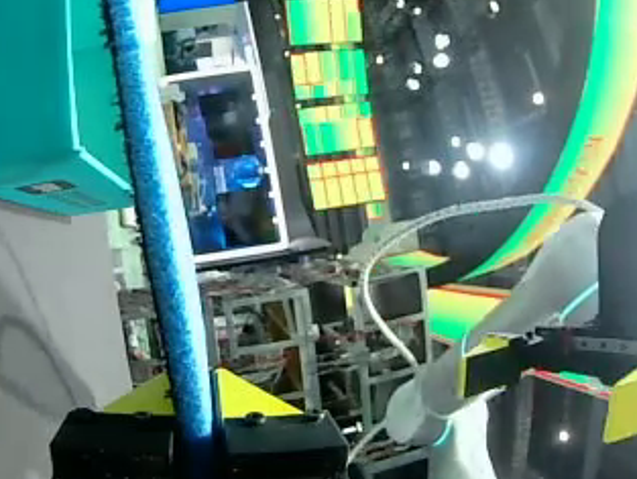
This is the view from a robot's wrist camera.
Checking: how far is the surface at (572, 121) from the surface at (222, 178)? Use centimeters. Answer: roughly 507cm
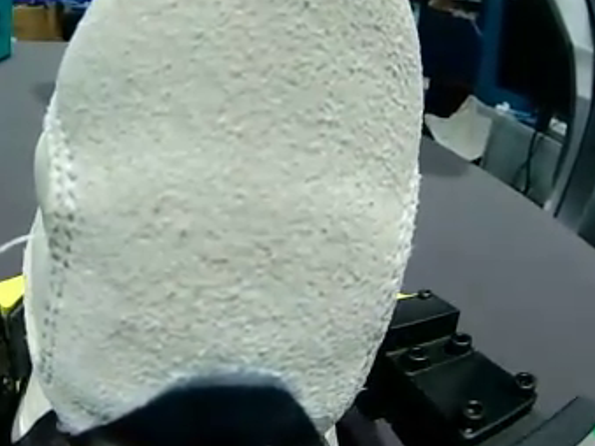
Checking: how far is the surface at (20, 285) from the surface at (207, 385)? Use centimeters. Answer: roughly 6cm
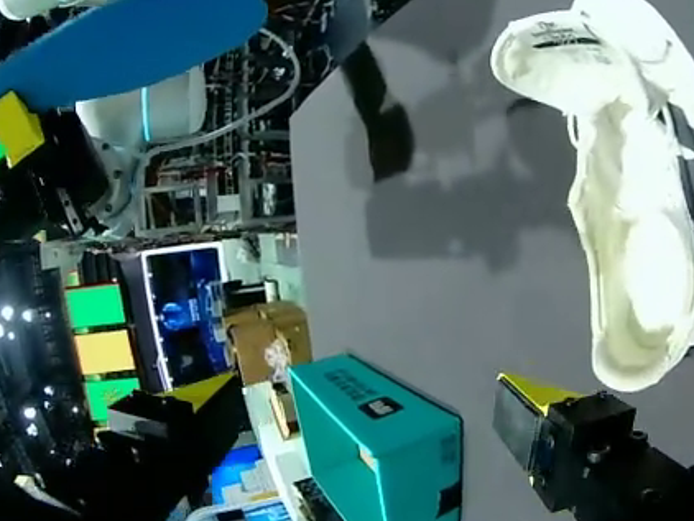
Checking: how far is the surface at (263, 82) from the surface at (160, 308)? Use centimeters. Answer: roughly 485cm
